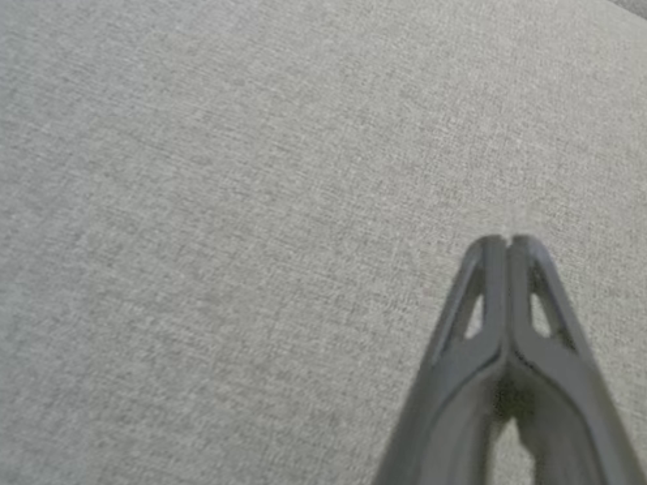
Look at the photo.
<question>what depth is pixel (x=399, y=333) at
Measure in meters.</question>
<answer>0.179 meters</answer>
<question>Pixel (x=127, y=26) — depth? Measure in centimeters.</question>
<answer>23.3 centimeters</answer>
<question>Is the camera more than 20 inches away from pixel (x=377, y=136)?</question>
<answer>no</answer>
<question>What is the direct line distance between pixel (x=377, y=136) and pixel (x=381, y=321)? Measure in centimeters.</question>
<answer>7.3 centimeters</answer>
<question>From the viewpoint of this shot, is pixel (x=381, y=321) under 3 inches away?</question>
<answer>no</answer>
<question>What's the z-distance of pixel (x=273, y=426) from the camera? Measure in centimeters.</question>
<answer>16.1 centimeters</answer>
